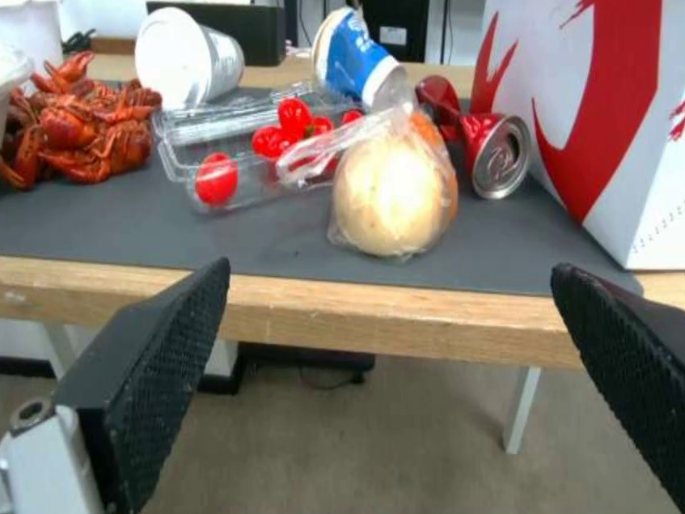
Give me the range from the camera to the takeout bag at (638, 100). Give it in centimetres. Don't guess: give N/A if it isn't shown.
22 cm.

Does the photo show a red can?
Yes.

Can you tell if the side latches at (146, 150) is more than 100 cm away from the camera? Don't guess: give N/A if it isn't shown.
N/A

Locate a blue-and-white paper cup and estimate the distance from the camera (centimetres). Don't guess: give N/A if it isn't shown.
(354, 54), 45 cm

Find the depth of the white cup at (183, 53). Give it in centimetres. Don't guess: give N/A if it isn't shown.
43 cm.

